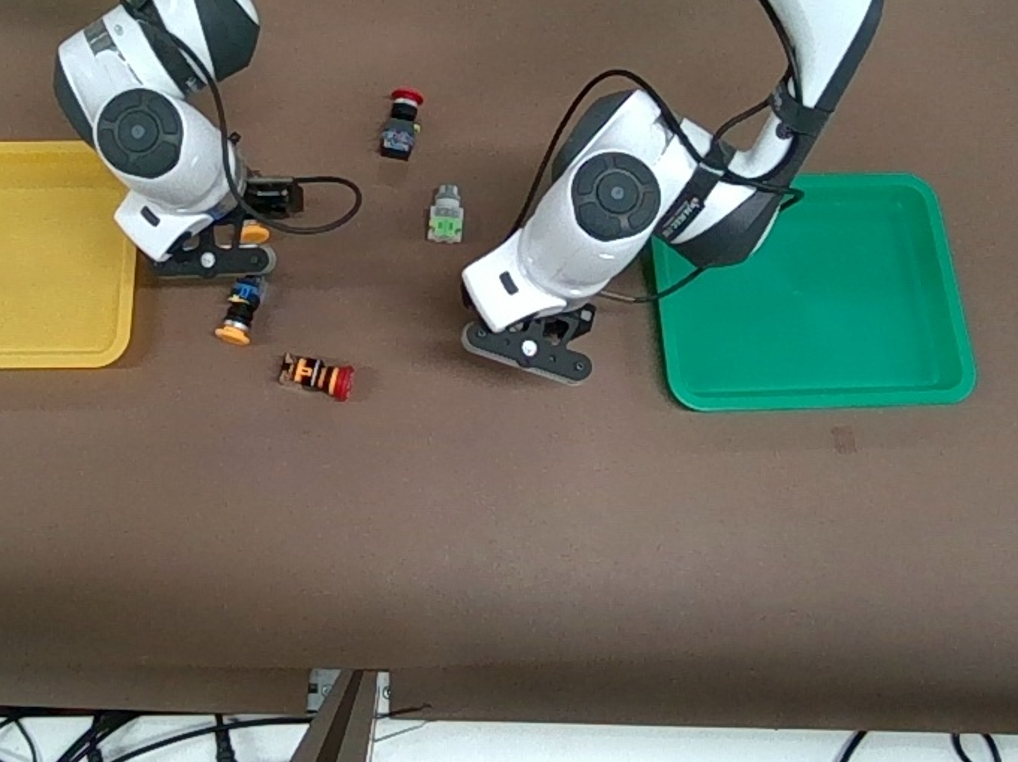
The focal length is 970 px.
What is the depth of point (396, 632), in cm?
97.8
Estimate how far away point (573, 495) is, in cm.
102.4
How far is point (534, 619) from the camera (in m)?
0.984
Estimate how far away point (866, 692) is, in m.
0.962
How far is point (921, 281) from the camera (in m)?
1.090
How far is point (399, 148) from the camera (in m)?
1.136
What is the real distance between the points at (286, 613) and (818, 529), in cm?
55.5
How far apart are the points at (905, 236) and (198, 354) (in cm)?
80.9
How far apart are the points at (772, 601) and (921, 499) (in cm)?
19.8
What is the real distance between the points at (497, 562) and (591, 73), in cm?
58.2
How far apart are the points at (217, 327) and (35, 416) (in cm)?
21.5
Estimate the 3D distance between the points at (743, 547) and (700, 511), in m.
0.055
